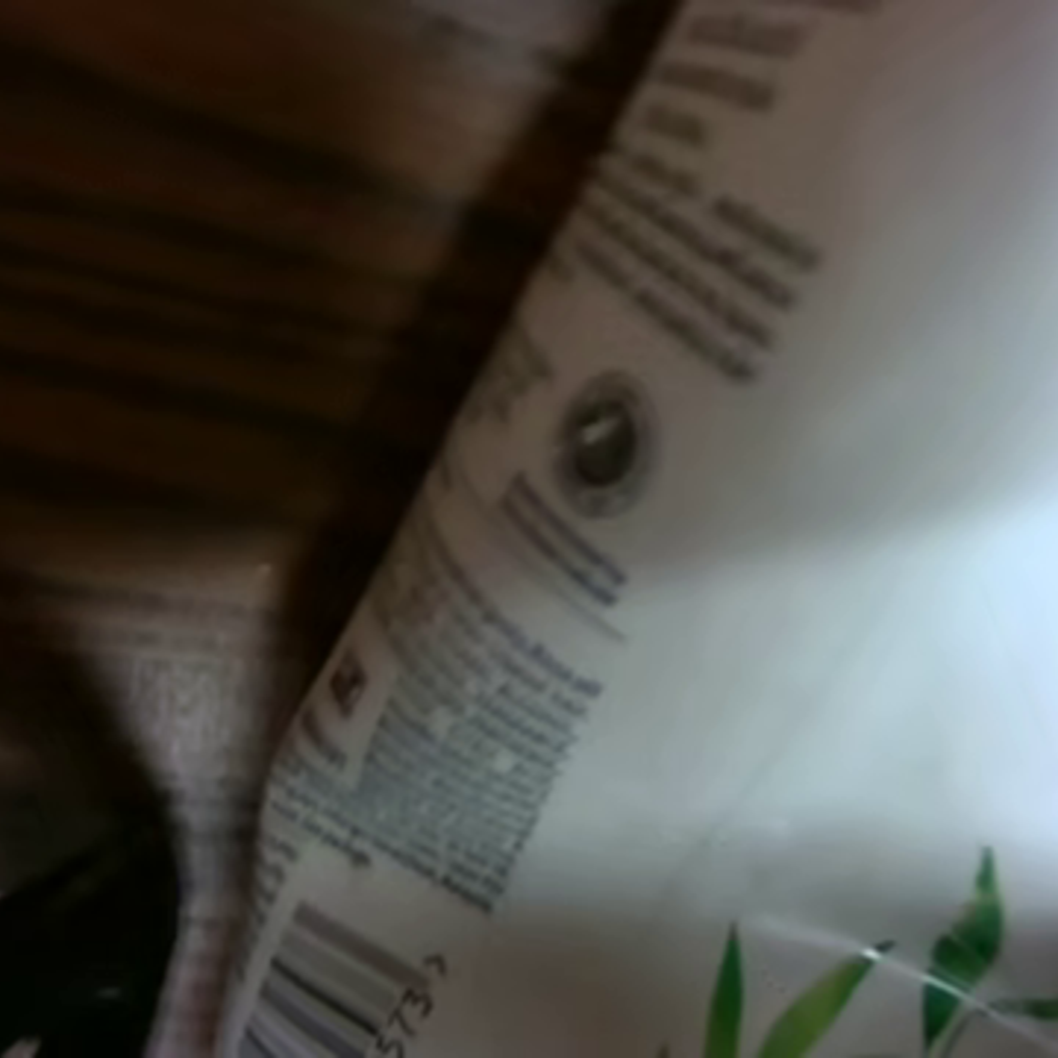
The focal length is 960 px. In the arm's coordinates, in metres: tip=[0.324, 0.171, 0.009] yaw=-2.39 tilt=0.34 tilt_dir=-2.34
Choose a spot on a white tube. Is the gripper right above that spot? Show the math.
White tube: pixel (839, 530)
Spot straight below the gripper: (542, 776)
Offset right in the picture ≈ 0.005 m
Offset up in the picture ≈ 0.049 m
Picture right, in the arm's axes = (cos(yaw), sin(yaw)) = (cos(-2.39), sin(-2.39)) = (-0.731, -0.683)
Picture up, in the arm's axes = (-sin(yaw), cos(yaw)) = (0.683, -0.731)
Move = offset right × picture right + offset up × picture up = 0.005 × (-0.731, -0.683) + 0.049 × (0.683, -0.731) = (0.030, -0.039) m
Target = tip + move = (0.324, 0.171) + (0.030, -0.039) = (0.354, 0.132) m
Length of the move = √(0.030² + (-0.039)²) = 0.049 m
Lined up (within 0.02 m)? 0.049 ≥ 0.02, so no
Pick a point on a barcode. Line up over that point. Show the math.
Barcode: pixel (321, 985)
Spot straight below the gripper: (542, 776)
Offset right in the picture ≈ -0.026 m
Offset up in the picture ≈ 0.004 m
Picture right, in the arm's axes = (cos(yaw), sin(yaw)) = (cos(-2.39), sin(-2.39)) = (-0.731, -0.683)
Picture up, in the arm's axes = (-sin(yaw), cos(yaw)) = (0.683, -0.731)
Move = offset right × picture right + offset up × picture up = -0.026 × (-0.731, -0.683) + 0.004 × (0.683, -0.731) = (0.022, 0.015) m
Target = tip + move = (0.324, 0.171) + (0.022, 0.015) = (0.346, 0.186) m
Length of the move = √(0.022² + 0.015²) = 0.027 m
Already lined up (within 0.02 m)? 0.027 ≥ 0.02, so no
